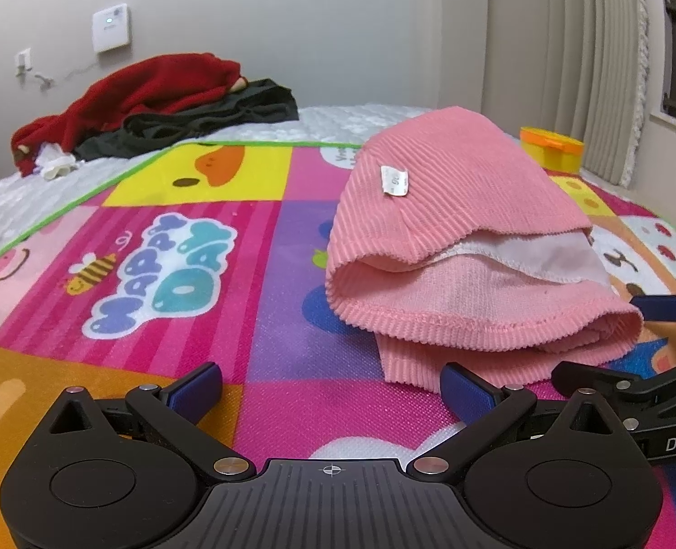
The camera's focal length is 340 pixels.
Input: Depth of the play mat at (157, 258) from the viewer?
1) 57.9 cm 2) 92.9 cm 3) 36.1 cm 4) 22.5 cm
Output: 4
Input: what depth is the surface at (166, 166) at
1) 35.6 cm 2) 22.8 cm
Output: 1
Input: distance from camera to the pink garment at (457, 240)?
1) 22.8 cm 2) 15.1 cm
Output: 2
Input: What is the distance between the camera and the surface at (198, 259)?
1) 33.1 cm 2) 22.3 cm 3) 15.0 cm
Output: 2
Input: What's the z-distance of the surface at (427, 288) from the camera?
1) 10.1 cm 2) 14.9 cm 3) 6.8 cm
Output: 2
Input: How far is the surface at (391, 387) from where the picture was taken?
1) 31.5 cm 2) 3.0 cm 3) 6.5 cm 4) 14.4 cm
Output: 4
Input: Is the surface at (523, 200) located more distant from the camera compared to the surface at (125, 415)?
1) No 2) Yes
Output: 2
